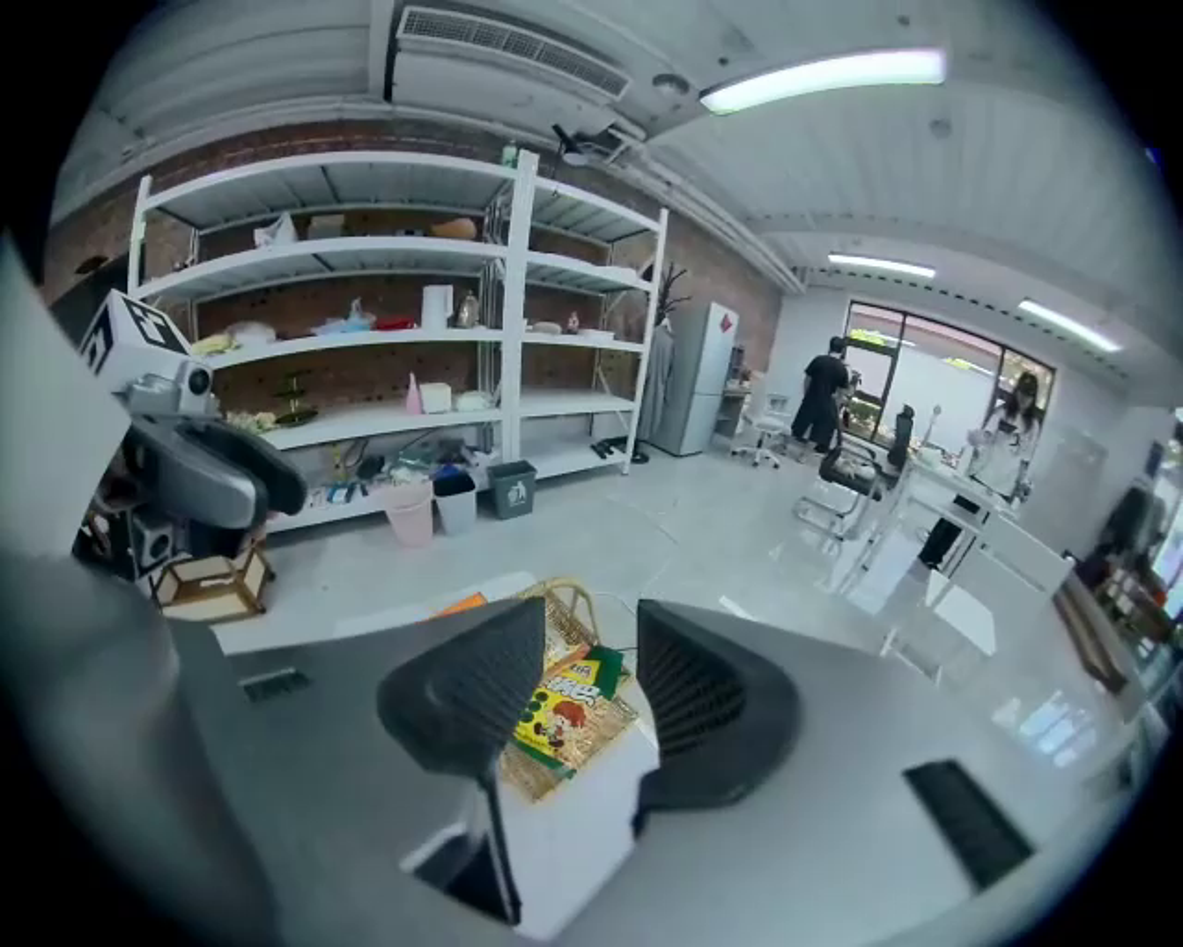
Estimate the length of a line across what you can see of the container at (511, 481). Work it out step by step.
Physical size ≈ 31.9 cm
Edge pixels: (510, 462), (519, 515)
Apparent size = √((519 - 510)² + (515 - 462)²) = 54 px
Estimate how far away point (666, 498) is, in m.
2.009
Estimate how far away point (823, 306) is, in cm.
327.0
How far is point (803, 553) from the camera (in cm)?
150.2
